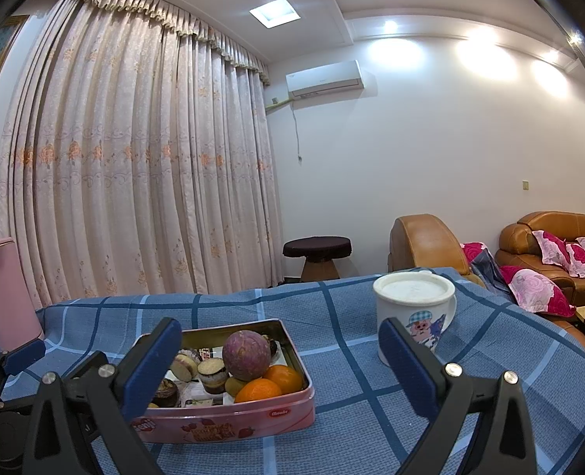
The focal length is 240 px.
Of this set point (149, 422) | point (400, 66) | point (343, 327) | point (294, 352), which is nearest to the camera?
point (149, 422)

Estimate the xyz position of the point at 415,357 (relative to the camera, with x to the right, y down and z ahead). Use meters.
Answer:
(0.047, 0.044, 0.074)

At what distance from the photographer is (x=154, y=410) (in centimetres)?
13.2

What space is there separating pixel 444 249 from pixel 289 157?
1.965 m

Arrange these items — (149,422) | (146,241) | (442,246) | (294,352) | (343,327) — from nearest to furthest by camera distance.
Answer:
(149,422)
(294,352)
(343,327)
(442,246)
(146,241)

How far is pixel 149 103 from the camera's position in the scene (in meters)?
1.138

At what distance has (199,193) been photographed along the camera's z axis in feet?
5.138

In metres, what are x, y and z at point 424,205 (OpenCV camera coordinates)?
(1.318, -0.334, 2.123)

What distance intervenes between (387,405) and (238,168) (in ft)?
6.915

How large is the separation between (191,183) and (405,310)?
61.13 inches

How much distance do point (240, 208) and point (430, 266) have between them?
1618 millimetres

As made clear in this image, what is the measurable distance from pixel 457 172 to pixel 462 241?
0.705m

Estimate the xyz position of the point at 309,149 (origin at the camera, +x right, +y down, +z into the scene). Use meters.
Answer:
(0.194, -0.953, 2.451)

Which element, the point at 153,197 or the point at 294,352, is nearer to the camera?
the point at 294,352

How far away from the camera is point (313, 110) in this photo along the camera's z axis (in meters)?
2.348

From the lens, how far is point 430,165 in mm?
2019

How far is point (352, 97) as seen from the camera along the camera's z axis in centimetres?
216.8

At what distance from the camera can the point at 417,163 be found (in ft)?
6.791

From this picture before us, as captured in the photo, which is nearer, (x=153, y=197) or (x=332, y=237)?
(x=153, y=197)

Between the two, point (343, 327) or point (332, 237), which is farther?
point (332, 237)

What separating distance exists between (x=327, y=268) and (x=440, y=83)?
7.652 feet

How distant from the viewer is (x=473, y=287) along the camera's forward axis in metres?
0.286

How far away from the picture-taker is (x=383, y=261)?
2.376 m
